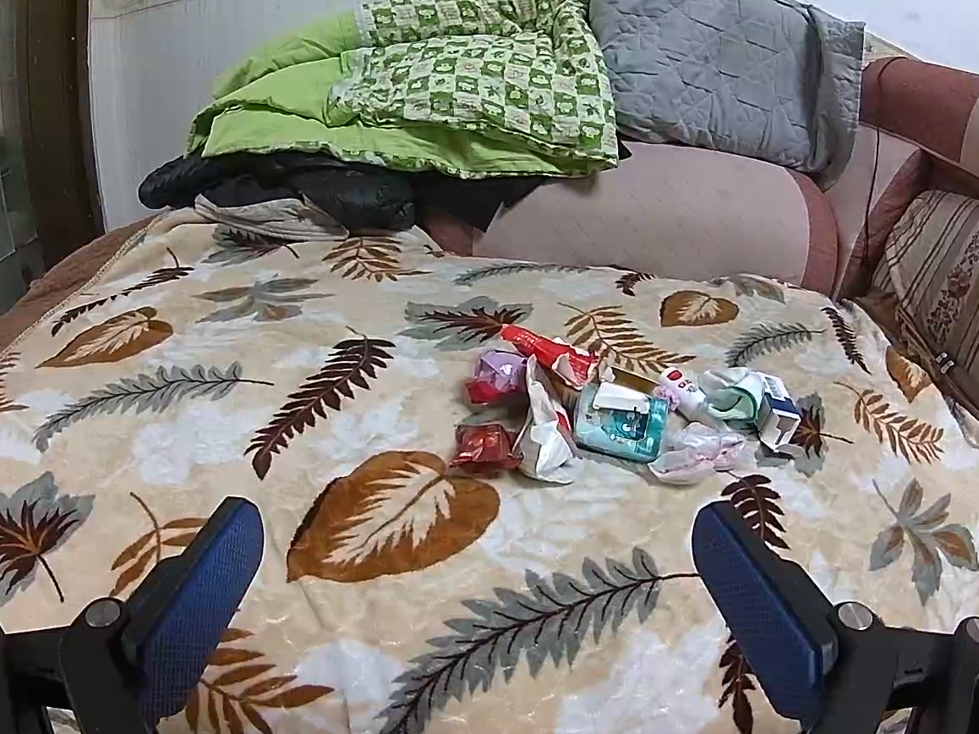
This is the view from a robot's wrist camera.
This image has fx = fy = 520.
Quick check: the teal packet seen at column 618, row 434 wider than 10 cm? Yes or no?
no
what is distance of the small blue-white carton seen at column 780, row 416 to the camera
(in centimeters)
45 cm
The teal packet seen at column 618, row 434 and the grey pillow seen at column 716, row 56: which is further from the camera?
the grey pillow
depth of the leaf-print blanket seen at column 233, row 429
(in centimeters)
40 cm
